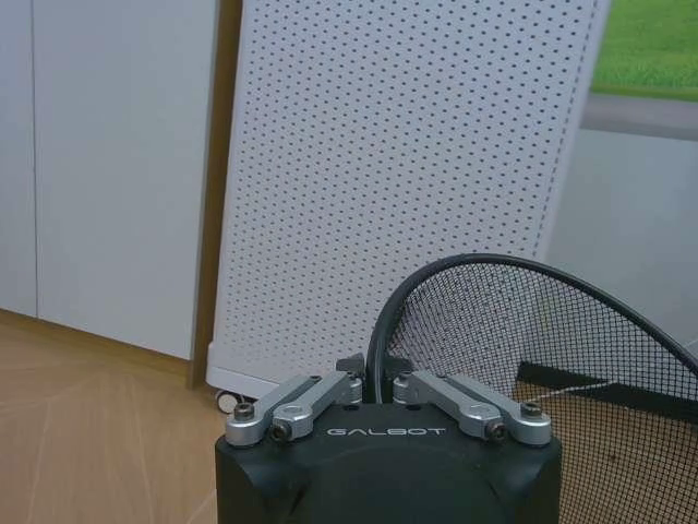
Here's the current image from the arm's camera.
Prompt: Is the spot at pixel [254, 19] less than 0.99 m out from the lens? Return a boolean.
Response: true

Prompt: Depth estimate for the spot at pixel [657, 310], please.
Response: I'd say 1.092 m.

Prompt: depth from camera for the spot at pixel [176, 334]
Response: Around 0.877 m.

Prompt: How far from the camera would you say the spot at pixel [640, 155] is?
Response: Its depth is about 1.037 m.

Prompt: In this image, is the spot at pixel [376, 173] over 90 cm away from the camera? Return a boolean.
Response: false

